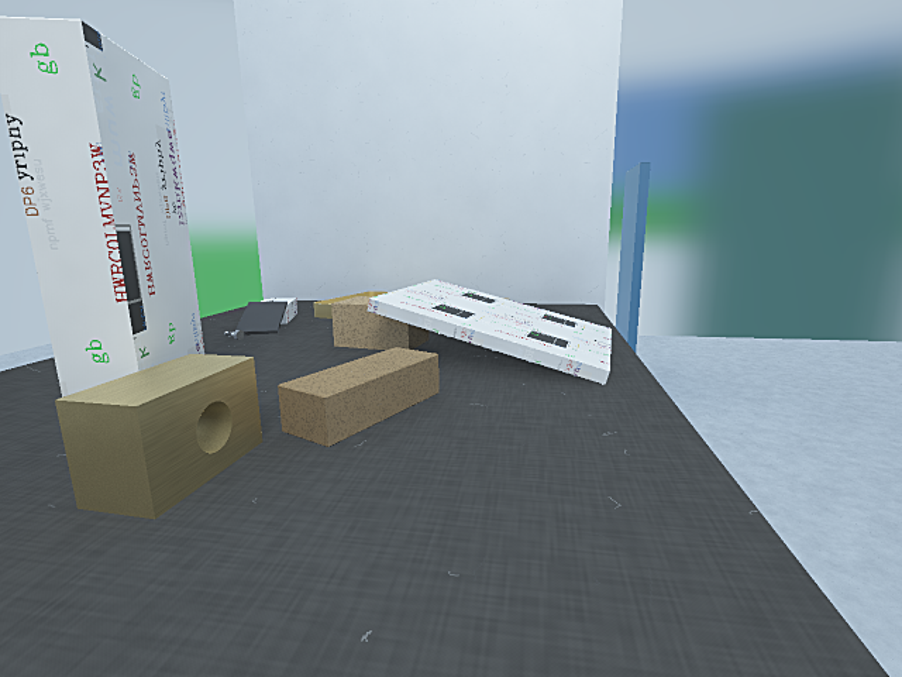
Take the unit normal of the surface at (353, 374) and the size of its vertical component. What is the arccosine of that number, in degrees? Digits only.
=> 0
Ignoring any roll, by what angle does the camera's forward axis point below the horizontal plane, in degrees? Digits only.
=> 13
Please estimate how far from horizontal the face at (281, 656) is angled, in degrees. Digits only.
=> 0
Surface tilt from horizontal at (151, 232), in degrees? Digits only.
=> 90
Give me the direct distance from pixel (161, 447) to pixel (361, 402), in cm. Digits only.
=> 11.3
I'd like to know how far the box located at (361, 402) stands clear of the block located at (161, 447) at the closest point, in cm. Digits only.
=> 1.5
